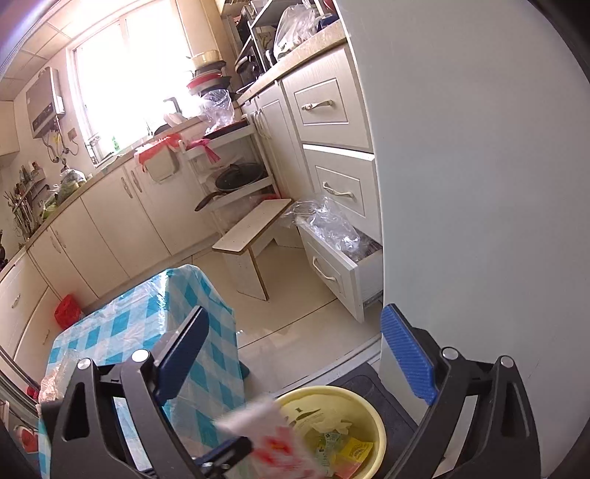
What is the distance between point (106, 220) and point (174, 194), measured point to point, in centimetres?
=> about 49.8 cm
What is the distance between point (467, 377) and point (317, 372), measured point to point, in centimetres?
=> about 64.5 cm
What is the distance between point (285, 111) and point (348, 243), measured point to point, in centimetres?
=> about 45.0 cm
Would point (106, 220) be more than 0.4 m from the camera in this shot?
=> yes
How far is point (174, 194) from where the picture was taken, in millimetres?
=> about 1144 mm
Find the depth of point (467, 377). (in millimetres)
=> about 49 mm
